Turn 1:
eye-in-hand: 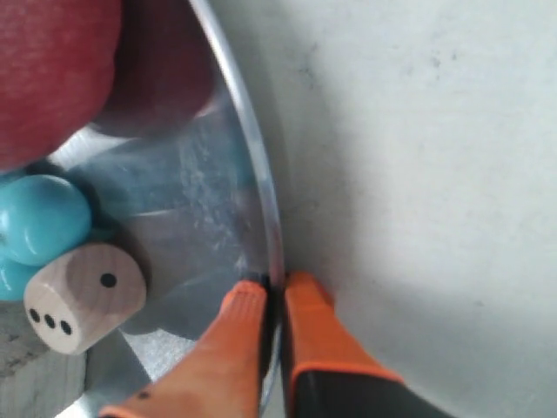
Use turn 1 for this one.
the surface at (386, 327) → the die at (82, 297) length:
0.09 m
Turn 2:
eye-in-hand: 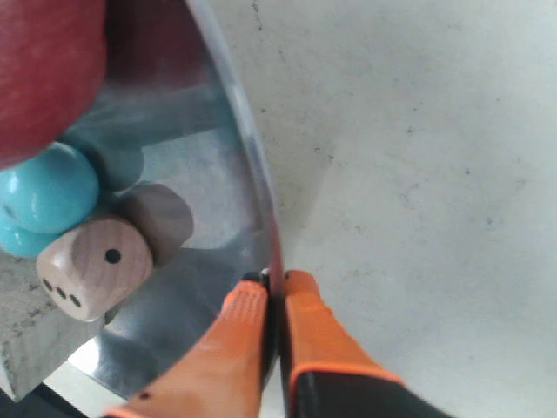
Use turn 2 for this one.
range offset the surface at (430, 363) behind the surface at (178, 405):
0.13 m
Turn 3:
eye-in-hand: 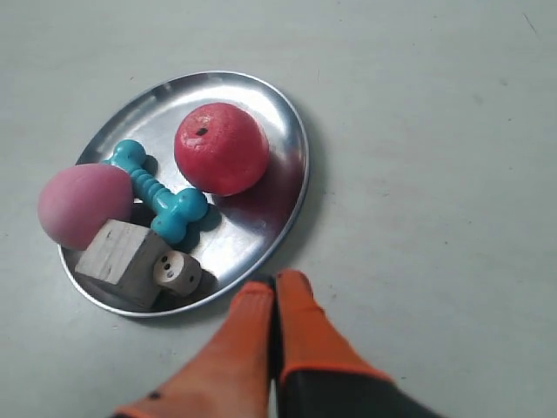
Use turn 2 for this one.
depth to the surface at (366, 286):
0.19 m
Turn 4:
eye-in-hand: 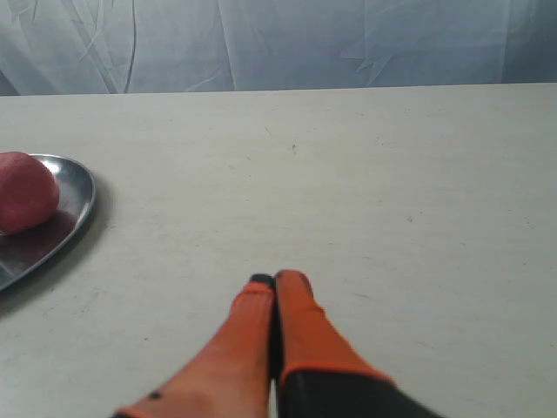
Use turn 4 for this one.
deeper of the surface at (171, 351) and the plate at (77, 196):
The plate at (77, 196)
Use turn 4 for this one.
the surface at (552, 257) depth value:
0.34 m
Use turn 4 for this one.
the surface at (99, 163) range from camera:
0.53 m
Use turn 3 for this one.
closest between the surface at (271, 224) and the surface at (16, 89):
The surface at (271, 224)
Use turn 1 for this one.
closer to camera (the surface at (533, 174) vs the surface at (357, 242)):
The surface at (533, 174)
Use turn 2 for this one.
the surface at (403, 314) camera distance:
0.19 m
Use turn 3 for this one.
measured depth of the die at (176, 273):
0.34 m
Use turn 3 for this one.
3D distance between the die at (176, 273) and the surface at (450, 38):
0.33 m
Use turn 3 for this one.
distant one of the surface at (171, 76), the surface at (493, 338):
The surface at (171, 76)
